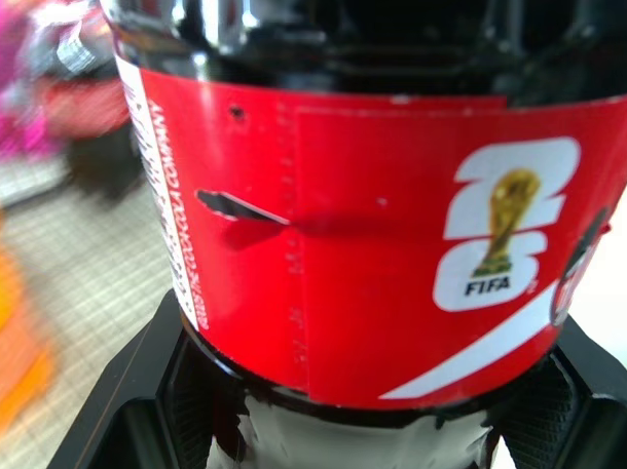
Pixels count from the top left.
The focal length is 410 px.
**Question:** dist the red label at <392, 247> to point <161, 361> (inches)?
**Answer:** 1.6

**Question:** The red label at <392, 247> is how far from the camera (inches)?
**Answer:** 1.9

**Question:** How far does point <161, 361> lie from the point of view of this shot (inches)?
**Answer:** 2.4

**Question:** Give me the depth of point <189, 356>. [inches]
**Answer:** 2.6

